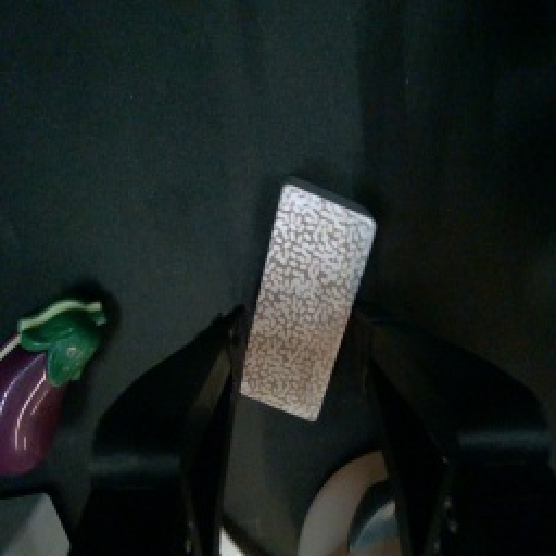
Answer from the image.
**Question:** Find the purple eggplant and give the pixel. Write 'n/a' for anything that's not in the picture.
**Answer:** (40, 405)

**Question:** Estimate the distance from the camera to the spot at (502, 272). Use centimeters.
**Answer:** 15.1 cm

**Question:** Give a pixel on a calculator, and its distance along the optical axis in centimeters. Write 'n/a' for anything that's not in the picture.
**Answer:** n/a

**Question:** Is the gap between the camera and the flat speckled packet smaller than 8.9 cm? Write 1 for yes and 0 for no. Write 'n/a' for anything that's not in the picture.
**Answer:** 0

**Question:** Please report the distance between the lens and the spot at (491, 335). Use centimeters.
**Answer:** 15.9 cm

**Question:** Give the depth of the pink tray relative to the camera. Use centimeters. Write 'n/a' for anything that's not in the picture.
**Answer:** n/a

